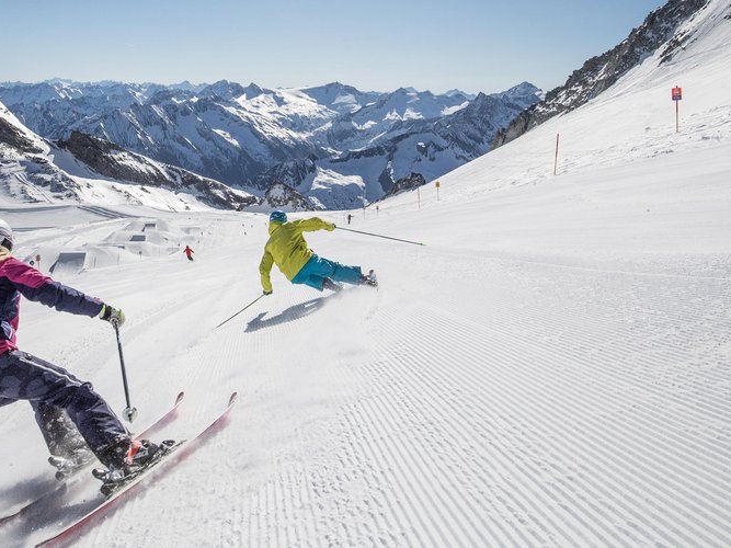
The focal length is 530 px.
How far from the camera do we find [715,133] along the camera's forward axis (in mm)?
18709

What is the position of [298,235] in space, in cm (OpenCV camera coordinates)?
(-94, -52, 714)

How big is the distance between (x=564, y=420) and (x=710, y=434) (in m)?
0.53

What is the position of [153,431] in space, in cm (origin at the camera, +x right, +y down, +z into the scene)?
(-154, 115, 365)

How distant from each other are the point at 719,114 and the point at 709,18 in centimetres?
6353

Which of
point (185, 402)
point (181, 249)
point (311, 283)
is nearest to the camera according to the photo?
point (185, 402)

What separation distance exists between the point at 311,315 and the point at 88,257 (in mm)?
24001

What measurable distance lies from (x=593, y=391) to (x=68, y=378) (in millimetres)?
2941

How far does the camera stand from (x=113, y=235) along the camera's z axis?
34.3 m

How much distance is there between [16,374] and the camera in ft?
9.21

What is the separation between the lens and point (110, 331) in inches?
246

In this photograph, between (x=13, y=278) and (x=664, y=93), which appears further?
(x=664, y=93)

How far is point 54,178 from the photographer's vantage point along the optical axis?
63279 millimetres

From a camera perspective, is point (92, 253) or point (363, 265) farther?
point (92, 253)

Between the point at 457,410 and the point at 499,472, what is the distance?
690mm

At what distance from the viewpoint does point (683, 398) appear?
2886 millimetres

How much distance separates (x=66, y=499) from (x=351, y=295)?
4.60m

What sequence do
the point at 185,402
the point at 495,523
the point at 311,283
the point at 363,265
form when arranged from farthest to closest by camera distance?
1. the point at 363,265
2. the point at 311,283
3. the point at 185,402
4. the point at 495,523

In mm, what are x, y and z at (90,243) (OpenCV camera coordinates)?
(-17042, -1874, 30329)

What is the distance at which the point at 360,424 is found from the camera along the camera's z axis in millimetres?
3057

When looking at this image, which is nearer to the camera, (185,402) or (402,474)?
(402,474)

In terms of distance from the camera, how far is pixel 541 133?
4199 centimetres

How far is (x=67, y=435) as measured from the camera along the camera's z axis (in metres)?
3.02
